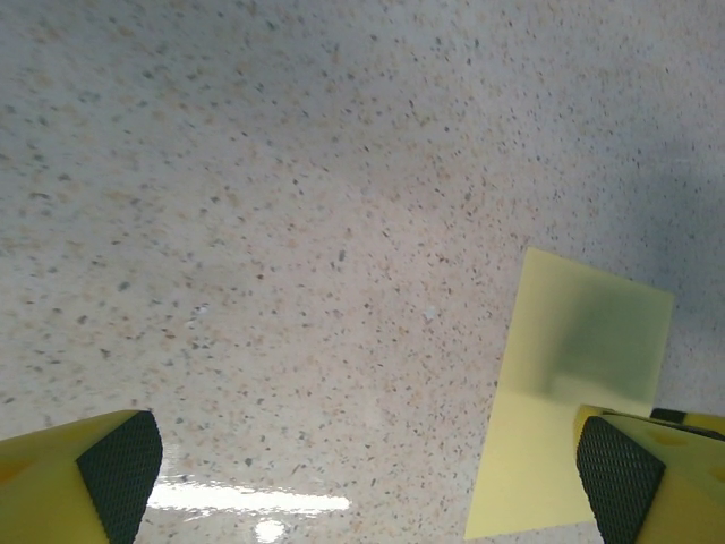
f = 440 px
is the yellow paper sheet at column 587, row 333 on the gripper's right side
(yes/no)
yes
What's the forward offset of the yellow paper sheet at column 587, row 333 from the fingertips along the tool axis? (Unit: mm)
about 198mm
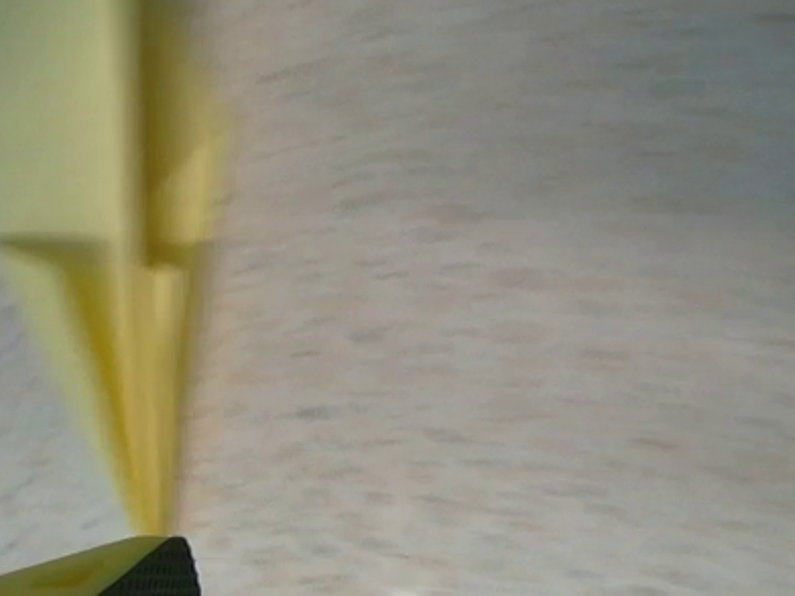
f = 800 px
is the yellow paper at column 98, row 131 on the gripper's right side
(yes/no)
no
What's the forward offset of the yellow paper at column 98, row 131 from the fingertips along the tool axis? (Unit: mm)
about 168mm
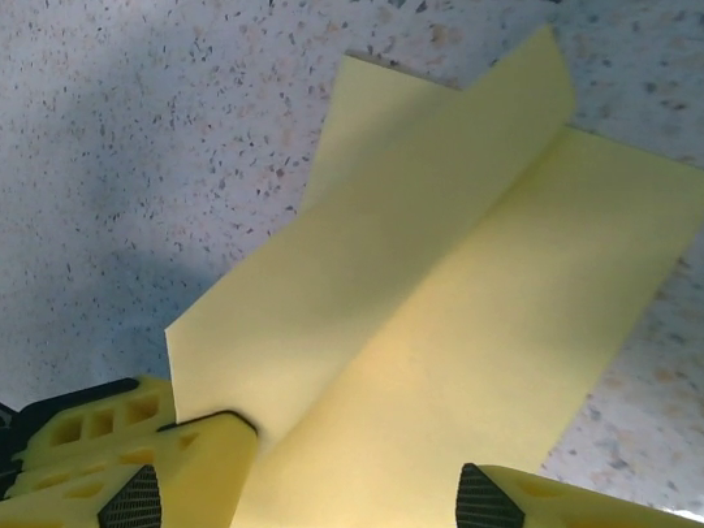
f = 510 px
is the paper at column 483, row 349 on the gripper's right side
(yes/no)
yes
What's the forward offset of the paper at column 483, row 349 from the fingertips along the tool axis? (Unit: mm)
about 42mm
